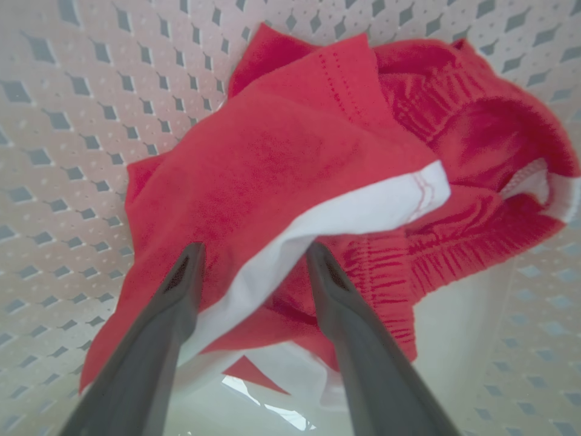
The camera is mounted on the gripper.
<question>Which one is less deep in the scene, the spot at pixel column 147, row 100 or the spot at pixel column 23, row 99? Tell me briefly.</question>
<answer>The spot at pixel column 23, row 99 is the nearer one.</answer>
<question>The spot at pixel column 147, row 100 from the spot at pixel column 511, row 353, distance? Tell me briefly.</question>
<answer>Best guess: 186 mm.</answer>
<question>Find the distance between the spot at pixel column 476, row 393 and the camera. Tell me briefly.</question>
<answer>About 130 mm from the camera.</answer>
<question>Range to the spot at pixel column 28, row 415? Tell me briefly.</question>
<answer>I'd say 119 mm.</answer>
<question>Kindly provide the distance between the spot at pixel column 23, row 99 and the spot at pixel column 476, row 393. Tell me briefly.</question>
<answer>It comes to 200 mm.</answer>
<question>I need the actual distance from the spot at pixel column 28, row 415 to the spot at pixel column 111, row 247, not the on-screen one. Tell me briefly.</question>
<answer>Estimated: 83 mm.</answer>
